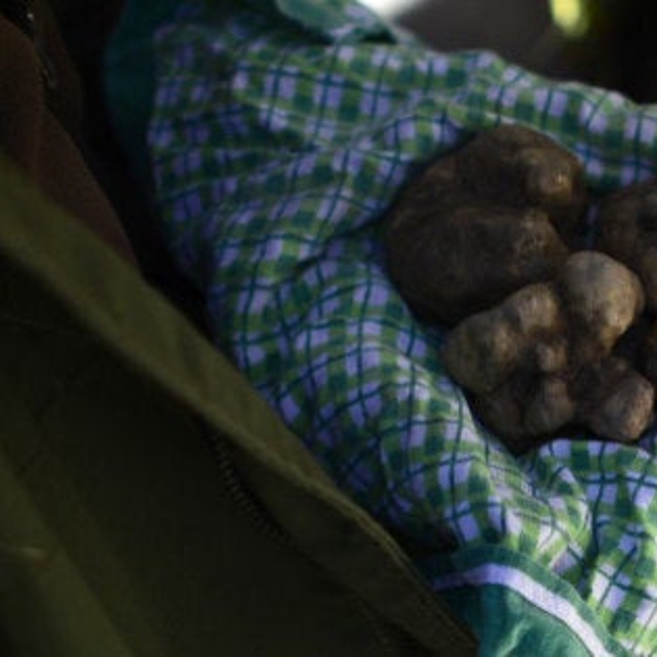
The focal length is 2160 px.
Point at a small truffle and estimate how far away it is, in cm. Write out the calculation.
Location: (555, 357)
Endpoints: (470, 397), (641, 307)
Size in pixels = √((641 - 470)² + (397 - 307)²) = 193 px
Physical size ≈ 5.0 cm
Distance = focal length · physical size / size in pixels = 2160 · 5.0 / 193 = 56.0 cm
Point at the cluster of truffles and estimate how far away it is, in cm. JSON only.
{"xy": [587, 297], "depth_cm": 55.4}
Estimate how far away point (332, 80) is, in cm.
61.7
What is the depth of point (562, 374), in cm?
56.3
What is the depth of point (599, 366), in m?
0.565
